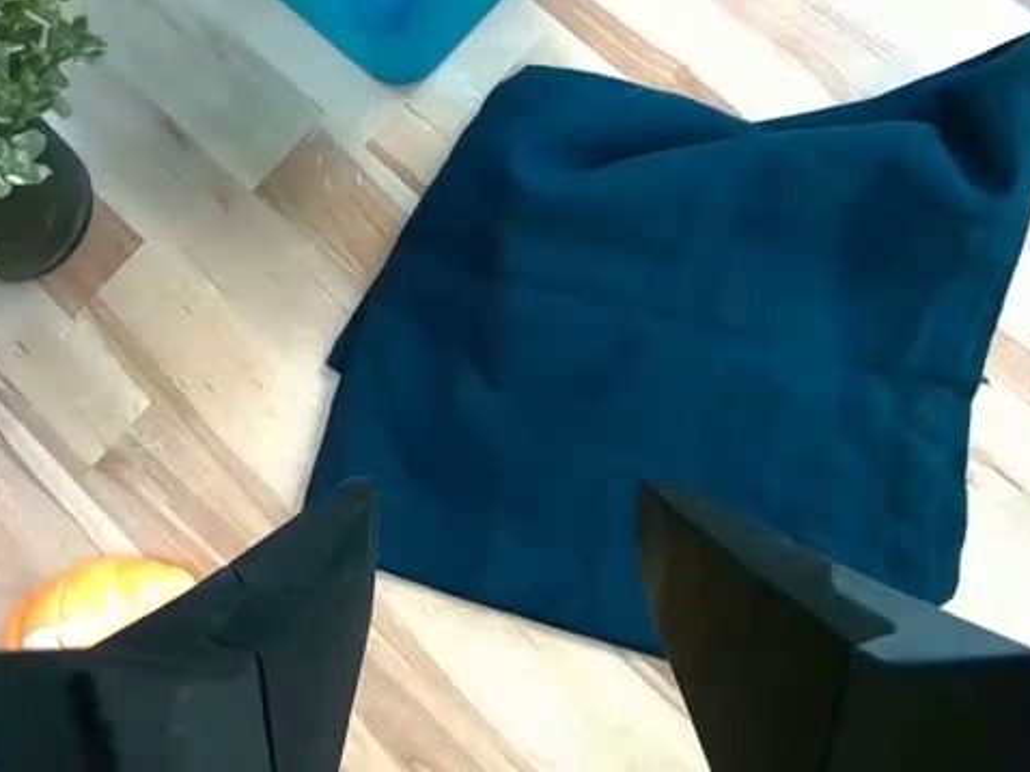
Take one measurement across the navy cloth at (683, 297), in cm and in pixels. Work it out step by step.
Real span ≈ 21.2 cm
Opposite edges: (406, 227), (978, 372)
Span in pixels = √((978 − 406)² + (372 − 227)²) = 590 px
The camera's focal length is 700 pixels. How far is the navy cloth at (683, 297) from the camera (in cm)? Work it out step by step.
Depth = focal length × real span / span in pixels = 700 × 21.2 / 590 = 25.2 cm
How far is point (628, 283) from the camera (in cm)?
24.9
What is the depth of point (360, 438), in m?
0.264
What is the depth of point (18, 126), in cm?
17.7
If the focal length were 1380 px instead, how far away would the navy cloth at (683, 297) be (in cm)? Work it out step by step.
Depth = focal length × real span / span in pixels = 1380 × 21.2 / 590 = 49.6 cm
